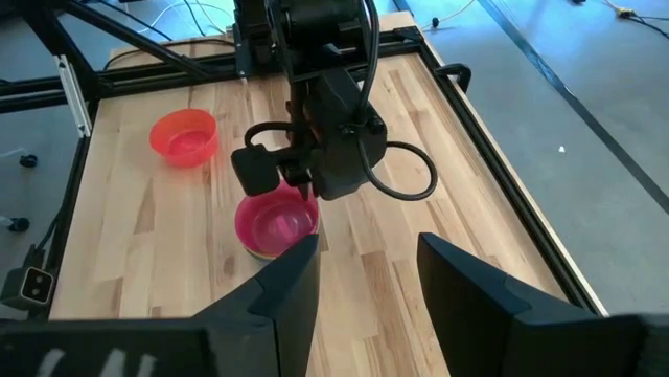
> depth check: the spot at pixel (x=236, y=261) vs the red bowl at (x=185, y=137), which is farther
the red bowl at (x=185, y=137)
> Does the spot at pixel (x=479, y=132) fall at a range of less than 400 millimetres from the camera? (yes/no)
no
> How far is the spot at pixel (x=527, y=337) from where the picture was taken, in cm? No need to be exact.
approximately 5 centimetres
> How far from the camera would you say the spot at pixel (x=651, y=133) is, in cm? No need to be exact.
approximately 197 centimetres
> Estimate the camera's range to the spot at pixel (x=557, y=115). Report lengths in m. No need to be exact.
approximately 2.05 metres
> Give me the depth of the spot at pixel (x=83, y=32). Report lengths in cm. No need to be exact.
approximately 70 centimetres
